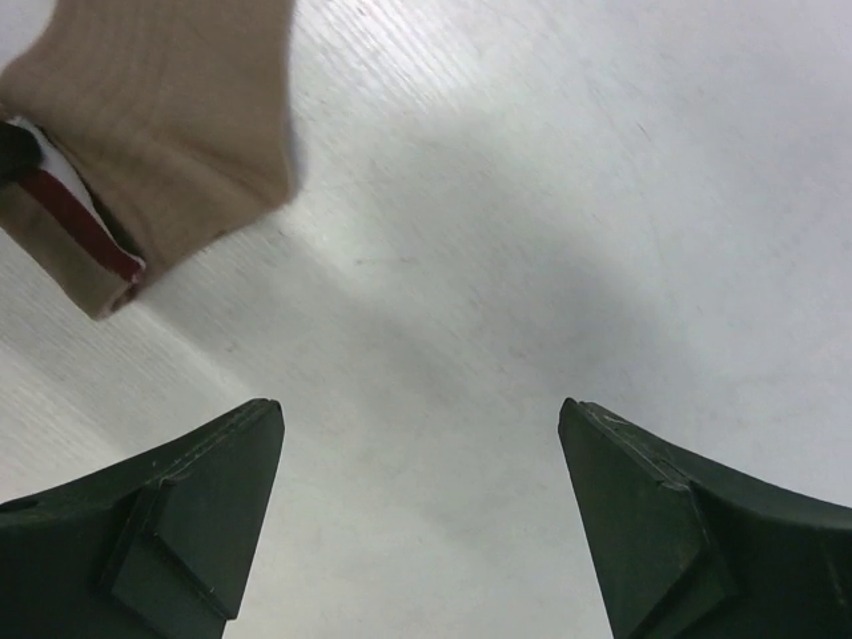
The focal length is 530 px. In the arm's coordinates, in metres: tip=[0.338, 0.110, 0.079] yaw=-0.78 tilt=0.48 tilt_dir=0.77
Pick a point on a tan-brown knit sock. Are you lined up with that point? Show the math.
Tan-brown knit sock: at (157, 93)
Where the gripper would land: (413, 297)
Error right in the image ≈ -0.093 m
Error up in the image ≈ 0.077 m
Image right, in the arm's axes = (cos(yaw), sin(yaw)) = (cos(-0.78), sin(-0.78)) = (0.711, -0.703)
Image up, in the arm's axes = (-sin(yaw), cos(yaw)) = (0.703, 0.711)
Move = error right * image right + error up * image up = -0.093 * (0.711, -0.703) + 0.077 * (0.703, 0.711) = (-0.012, 0.120) m
Target = tip + move = (0.338, 0.110) + (-0.012, 0.120) = (0.326, 0.230) m
Length of the move = sqrt((-0.012)^2 + 0.120^2) = 0.121 m
Lined up (within 0.02 m)? 0.121 >= 0.02, so no
